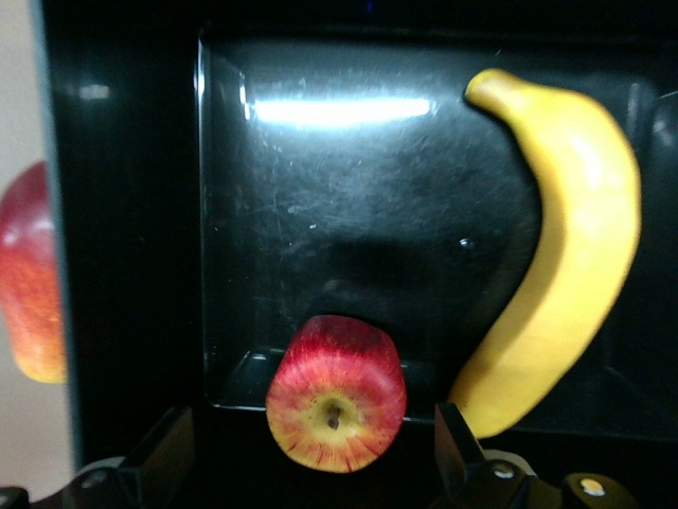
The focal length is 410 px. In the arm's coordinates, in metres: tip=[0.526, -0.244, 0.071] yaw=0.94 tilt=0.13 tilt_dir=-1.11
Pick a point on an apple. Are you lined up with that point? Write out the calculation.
Apple: at (335, 393)
Where the gripper would land: (321, 390)
Gap right in the image ≈ 0.006 m
Gap up in the image ≈ -0.002 m
Image right, in the arm's axes = (cos(yaw), sin(yaw)) = (cos(0.94), sin(0.94)) = (0.590, 0.808)
Image up, in the arm's axes = (-sin(yaw), cos(yaw)) = (-0.808, 0.590)
Move = gap right × image right + gap up × image up = 0.006 × (0.590, 0.808) + (-0.002) × (-0.808, 0.590) = (0.005, 0.004) m
Target = tip + move = (0.526, -0.244) + (0.005, 0.004) = (0.531, -0.240) m
Length of the move = √(0.005² + 0.004²) = 0.006 m
Lined up (within 0.02 m)? 0.006 < 0.02, so yes
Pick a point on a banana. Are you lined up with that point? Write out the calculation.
Banana: at (572, 244)
Where the gripper would land: (321, 390)
Gap right in the image ≈ 0.117 m
Gap up in the image ≈ 0.060 m
Image right, in the arm's axes = (cos(yaw), sin(yaw)) = (cos(0.94), sin(0.94)) = (0.590, 0.808)
Image up, in the arm's axes = (-sin(yaw), cos(yaw)) = (-0.808, 0.590)
Move = gap right × image right + gap up × image up = 0.117 × (0.590, 0.808) + 0.060 × (-0.808, 0.590) = (0.021, 0.130) m
Target = tip + move = (0.526, -0.244) + (0.021, 0.130) = (0.547, -0.114) m
Length of the move = √(0.021² + 0.130²) = 0.132 m
Lined up (within 0.02 m)? 0.132 ≥ 0.02, so no
